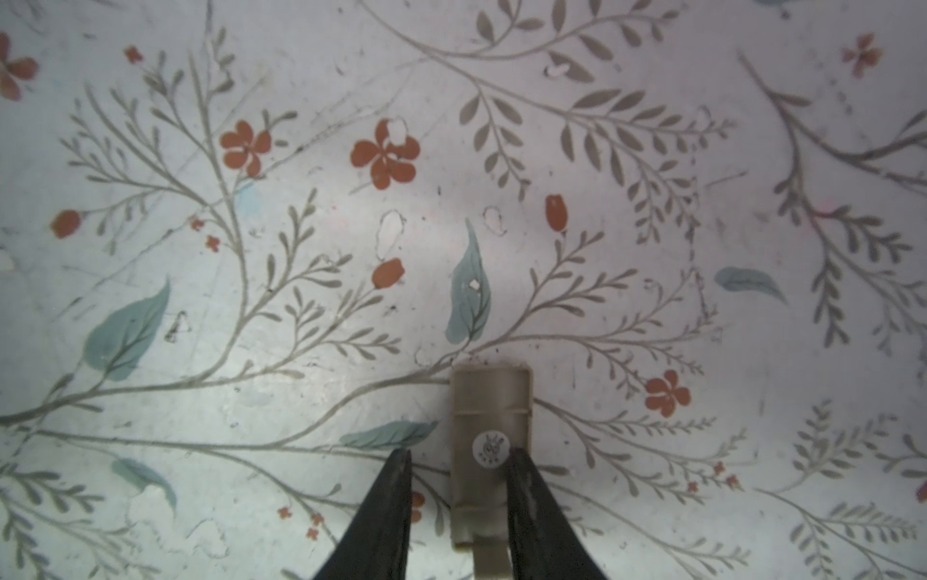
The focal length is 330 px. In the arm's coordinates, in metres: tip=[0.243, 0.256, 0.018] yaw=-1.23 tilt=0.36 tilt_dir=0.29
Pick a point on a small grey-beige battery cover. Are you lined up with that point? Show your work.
Small grey-beige battery cover: pixel (490, 391)
Going straight down, the gripper lands at: (456, 460)
Offset right in the picture ≈ 0.010 m
Offset up in the picture ≈ 0.020 m
Picture right, in the arm's axes = (cos(yaw), sin(yaw)) = (cos(-1.23), sin(-1.23)) = (0.334, -0.942)
Picture up, in the arm's axes = (-sin(yaw), cos(yaw)) = (0.942, 0.334)
Move = offset right × picture right + offset up × picture up = 0.010 × (0.334, -0.942) + 0.020 × (0.942, 0.334) = (0.022, -0.003) m
Goal = tip + move = (0.243, 0.256) + (0.022, -0.003) = (0.265, 0.253) m
Length of the move = √(0.022² + (-0.003)²) = 0.022 m
Lined up (within 0.02 m)? 0.022 ≥ 0.02, so no
